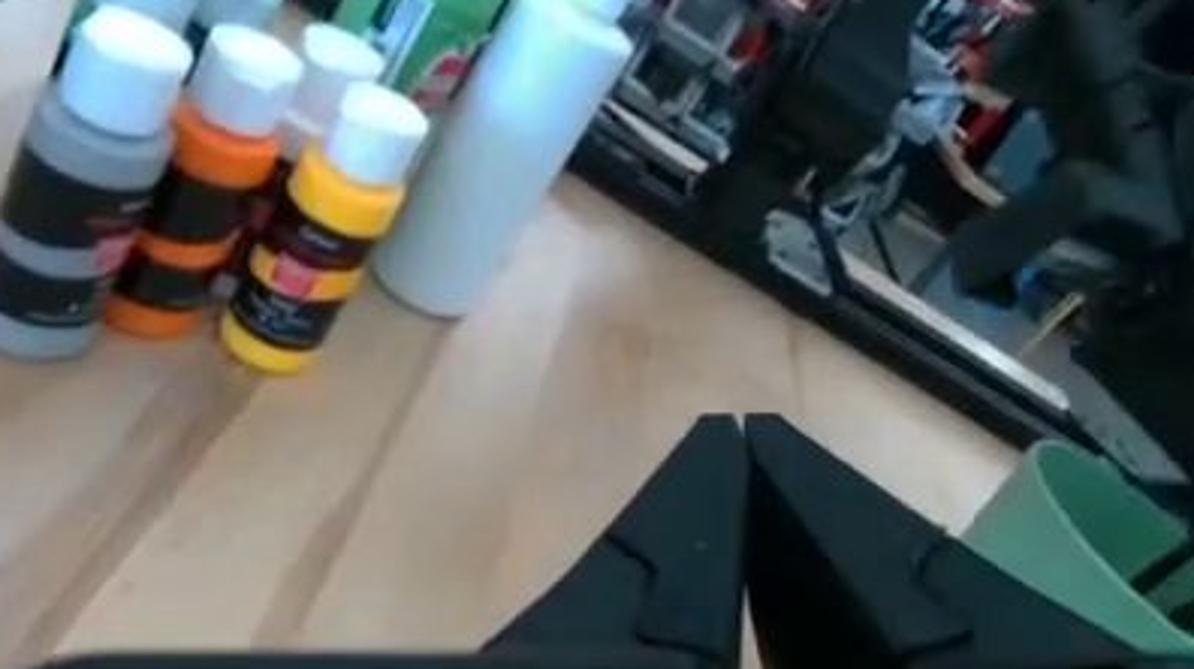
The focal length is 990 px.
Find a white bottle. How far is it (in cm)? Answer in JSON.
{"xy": [559, 52], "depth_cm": 35.4}
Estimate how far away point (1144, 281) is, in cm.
30.5
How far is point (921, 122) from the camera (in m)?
2.09
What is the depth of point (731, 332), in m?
0.56
